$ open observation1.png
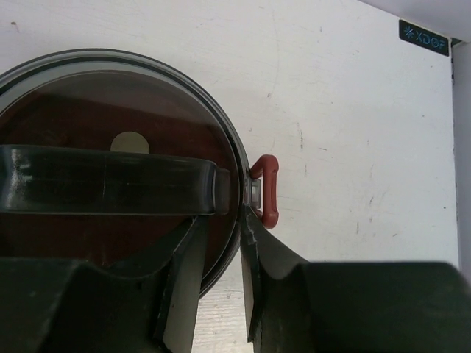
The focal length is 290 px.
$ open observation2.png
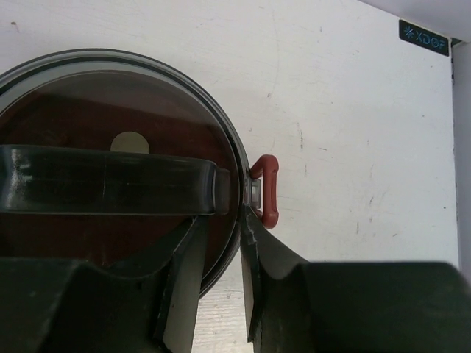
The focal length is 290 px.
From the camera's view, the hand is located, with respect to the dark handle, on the right.
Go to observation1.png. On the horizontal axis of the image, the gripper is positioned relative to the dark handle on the right.
